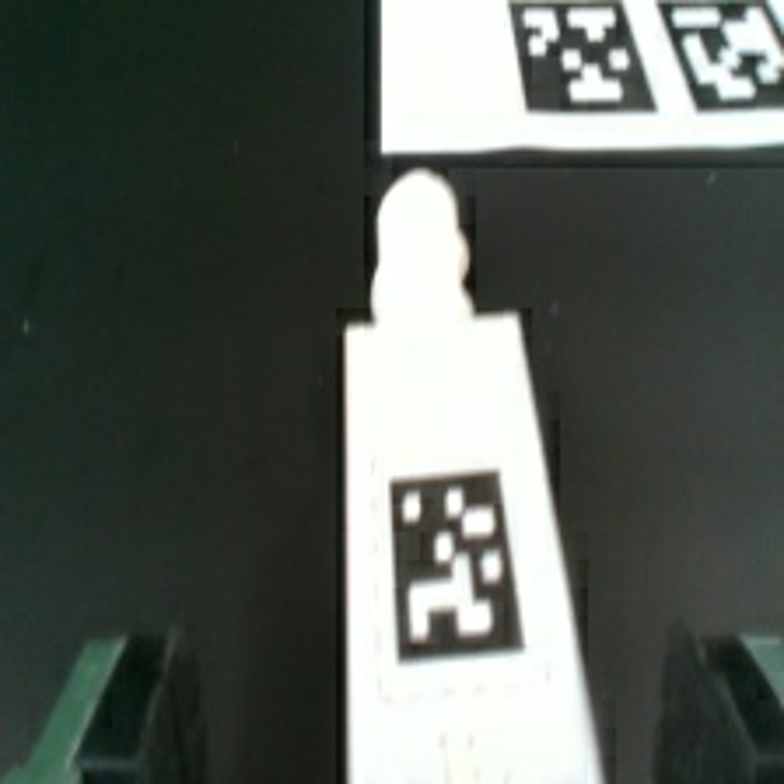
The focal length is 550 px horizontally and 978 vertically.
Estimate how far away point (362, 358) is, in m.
0.108
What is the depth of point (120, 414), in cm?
14.8
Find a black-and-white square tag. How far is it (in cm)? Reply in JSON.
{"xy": [453, 565], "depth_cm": 9.0}
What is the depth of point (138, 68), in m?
0.213
